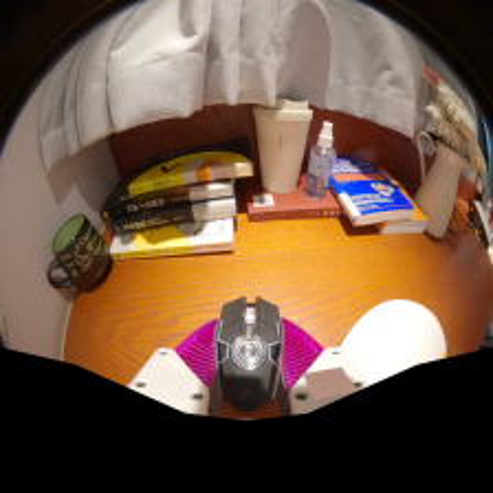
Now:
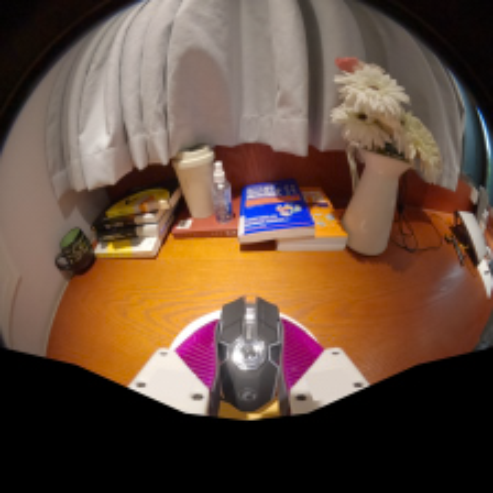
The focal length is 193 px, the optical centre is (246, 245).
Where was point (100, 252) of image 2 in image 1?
[120, 250]
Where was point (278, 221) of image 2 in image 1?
[384, 201]
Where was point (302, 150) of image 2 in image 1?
[411, 133]
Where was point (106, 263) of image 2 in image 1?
[136, 266]
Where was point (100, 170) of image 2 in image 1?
[159, 89]
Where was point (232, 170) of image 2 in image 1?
hidden
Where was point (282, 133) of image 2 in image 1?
[393, 111]
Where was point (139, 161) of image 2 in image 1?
[232, 91]
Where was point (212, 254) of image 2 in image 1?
[317, 240]
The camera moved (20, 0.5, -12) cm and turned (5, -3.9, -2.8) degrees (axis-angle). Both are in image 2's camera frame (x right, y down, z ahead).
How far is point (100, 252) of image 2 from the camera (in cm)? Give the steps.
Match in image 1: (120, 250)
Lens distortion: too large to triangulate
Estimated depth ~ 39.8 cm
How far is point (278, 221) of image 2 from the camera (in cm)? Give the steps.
Match in image 1: (384, 201)
Lens distortion: too large to triangulate
Estimated depth ~ 37.3 cm
